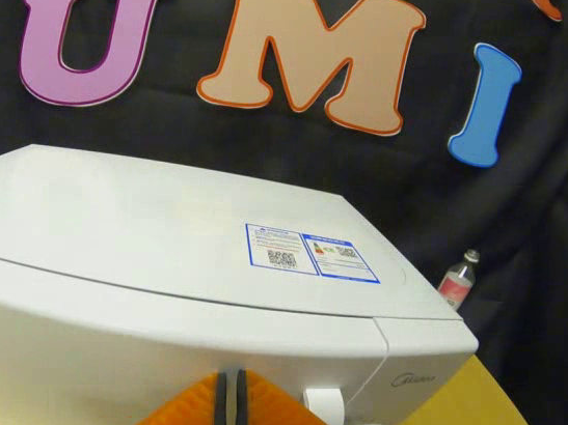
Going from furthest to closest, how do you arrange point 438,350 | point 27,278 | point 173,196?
point 173,196, point 438,350, point 27,278

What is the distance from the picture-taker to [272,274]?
176 millimetres

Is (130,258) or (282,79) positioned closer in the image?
(130,258)

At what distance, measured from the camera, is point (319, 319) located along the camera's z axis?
148 mm

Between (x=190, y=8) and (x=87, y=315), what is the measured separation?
0.538 metres

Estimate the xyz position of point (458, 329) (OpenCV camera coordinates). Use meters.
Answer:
(0.108, 0.076, 0.169)

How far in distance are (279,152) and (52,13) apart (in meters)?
0.536

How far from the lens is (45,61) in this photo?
433 mm

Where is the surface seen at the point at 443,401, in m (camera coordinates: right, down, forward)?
(0.258, 0.312, 0.383)

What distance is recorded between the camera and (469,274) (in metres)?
0.499

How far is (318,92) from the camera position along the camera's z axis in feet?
1.652

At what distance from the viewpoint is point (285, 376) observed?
13.3cm

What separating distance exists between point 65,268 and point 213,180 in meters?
0.205

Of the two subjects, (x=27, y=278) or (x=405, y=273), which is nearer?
(x=27, y=278)

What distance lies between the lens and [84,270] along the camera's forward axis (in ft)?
0.426

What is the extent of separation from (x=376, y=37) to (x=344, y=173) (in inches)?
10.97

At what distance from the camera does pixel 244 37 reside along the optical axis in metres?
0.453

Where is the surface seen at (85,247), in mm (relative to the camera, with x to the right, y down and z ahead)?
(-101, 19, 147)

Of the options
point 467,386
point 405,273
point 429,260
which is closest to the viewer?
point 405,273

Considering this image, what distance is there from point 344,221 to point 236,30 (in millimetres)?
386

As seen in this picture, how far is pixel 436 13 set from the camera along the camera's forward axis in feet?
1.551

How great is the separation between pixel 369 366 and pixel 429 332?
44 mm

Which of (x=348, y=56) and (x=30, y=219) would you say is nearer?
(x=30, y=219)
